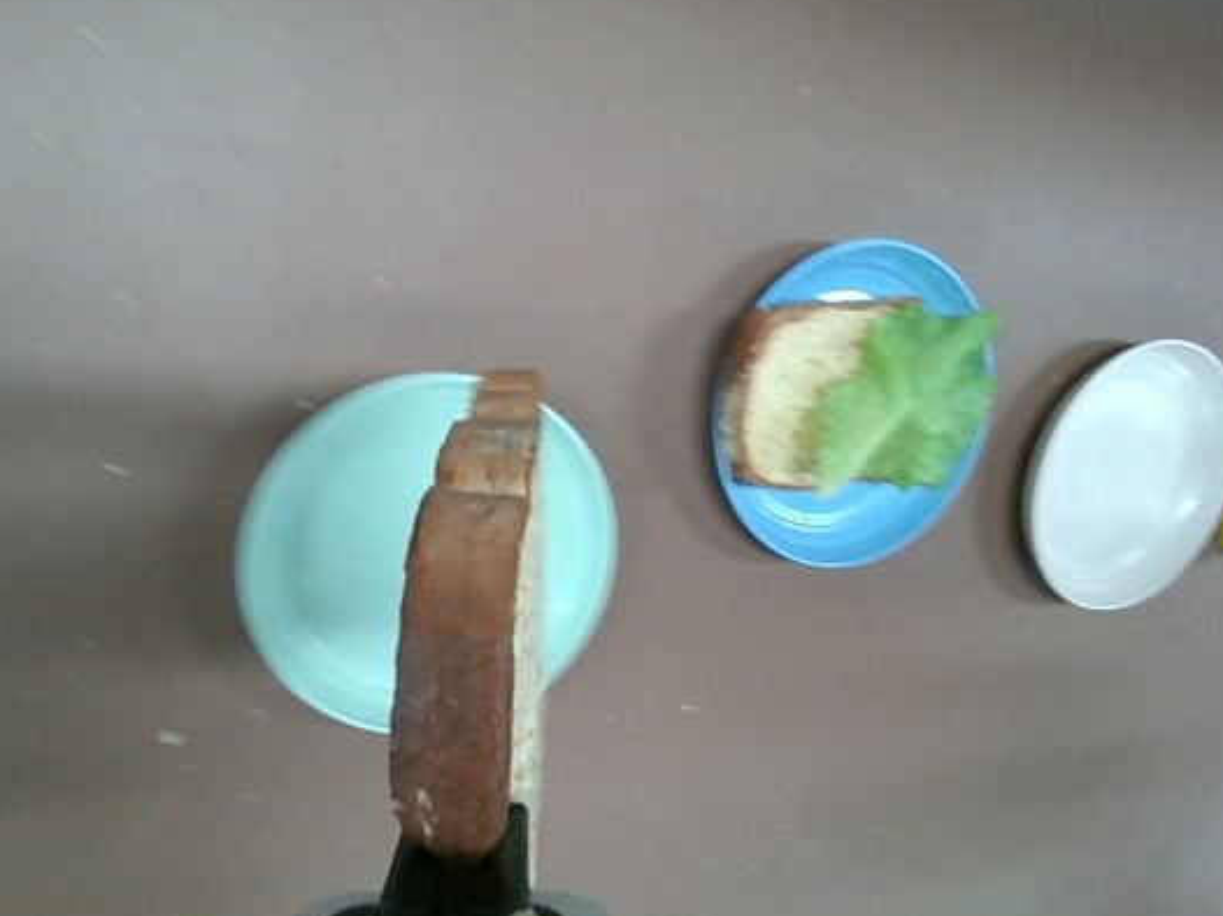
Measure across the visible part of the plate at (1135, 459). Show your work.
Physical size ≈ 20.0 cm
Edge pixels: (1061, 597), (1205, 350)
Apparent size = √((1205 - 1061)² + (597 - 350)²) = 286 px
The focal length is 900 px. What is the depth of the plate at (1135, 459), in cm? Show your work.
Distance from the camera = focal length × physical size / apparent size = 900 × 20.0 / 286 = 62.9 cm
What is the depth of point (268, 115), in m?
0.411
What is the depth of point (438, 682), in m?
0.122
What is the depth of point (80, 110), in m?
0.385
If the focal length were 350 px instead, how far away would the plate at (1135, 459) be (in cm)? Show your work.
Distance from the camera = focal length × physical size / apparent size = 350 × 20.0 / 286 = 24.5 cm
